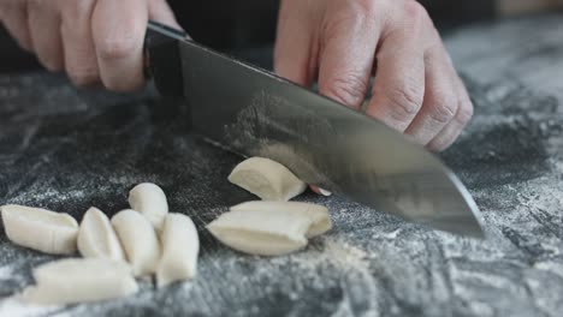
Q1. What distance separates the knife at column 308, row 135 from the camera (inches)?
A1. Approximately 21.9 in.

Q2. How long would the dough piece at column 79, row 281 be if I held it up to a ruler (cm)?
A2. Approximately 4.7 cm.

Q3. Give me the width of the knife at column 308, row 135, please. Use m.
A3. Approximately 0.038 m.

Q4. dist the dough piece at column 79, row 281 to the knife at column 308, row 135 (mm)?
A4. Approximately 134 mm.

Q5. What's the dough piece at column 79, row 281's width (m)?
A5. Approximately 0.019 m.

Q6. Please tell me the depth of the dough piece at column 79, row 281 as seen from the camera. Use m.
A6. Approximately 0.494 m.

